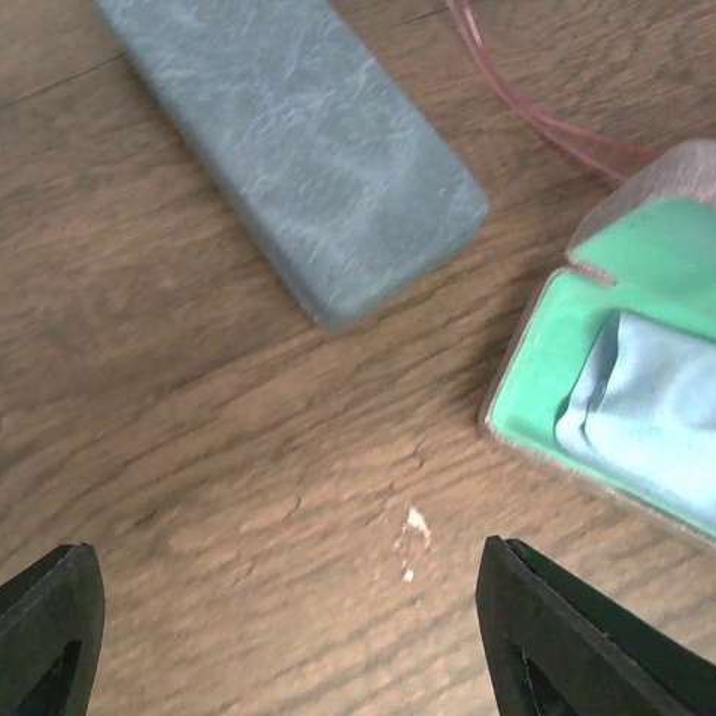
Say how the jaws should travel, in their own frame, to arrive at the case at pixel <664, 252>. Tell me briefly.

Roughly 108 millimetres to the right, 30 millimetres up and 94 millimetres forward.

